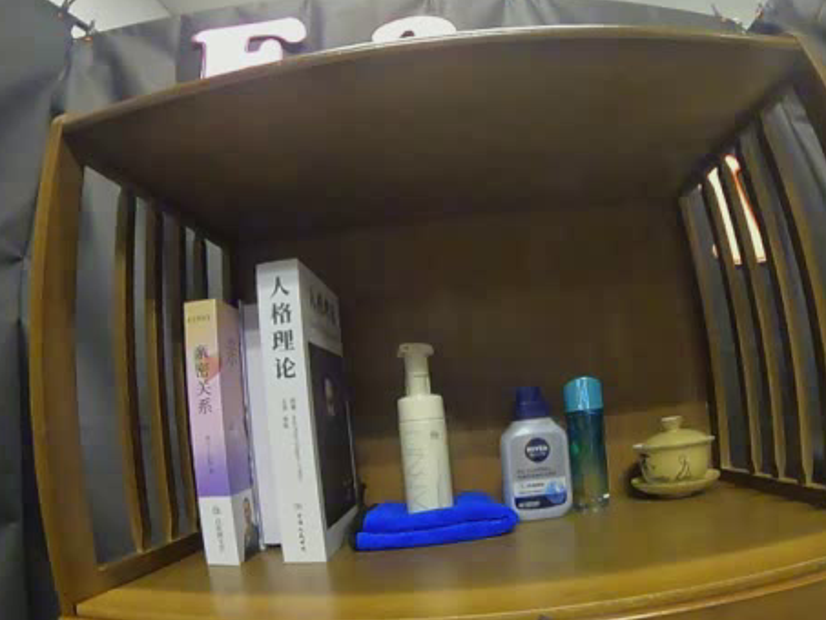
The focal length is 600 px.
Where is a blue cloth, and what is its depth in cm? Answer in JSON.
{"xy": [396, 529], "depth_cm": 47.7}
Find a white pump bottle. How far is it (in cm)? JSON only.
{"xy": [422, 405], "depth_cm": 54.8}
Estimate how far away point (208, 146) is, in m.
0.420
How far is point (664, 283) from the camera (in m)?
0.629
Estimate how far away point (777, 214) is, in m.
0.432
